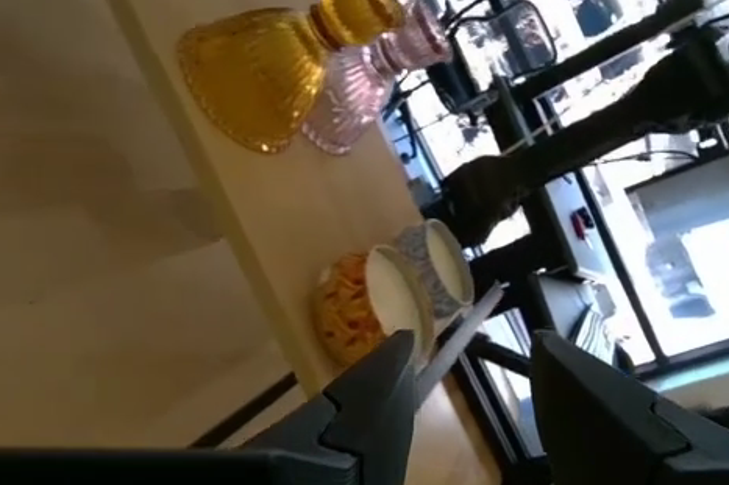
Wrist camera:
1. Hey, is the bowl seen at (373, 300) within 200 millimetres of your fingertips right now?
yes
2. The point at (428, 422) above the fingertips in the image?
no
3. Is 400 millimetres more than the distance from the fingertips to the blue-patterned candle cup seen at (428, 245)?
yes
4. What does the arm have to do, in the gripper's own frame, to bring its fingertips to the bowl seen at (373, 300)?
left: 33 millimetres, then down: 36 millimetres, then forward: 108 millimetres
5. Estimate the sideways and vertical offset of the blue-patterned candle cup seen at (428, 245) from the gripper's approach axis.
left: 9 millimetres, then down: 36 millimetres
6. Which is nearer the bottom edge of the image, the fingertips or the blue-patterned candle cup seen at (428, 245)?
the fingertips
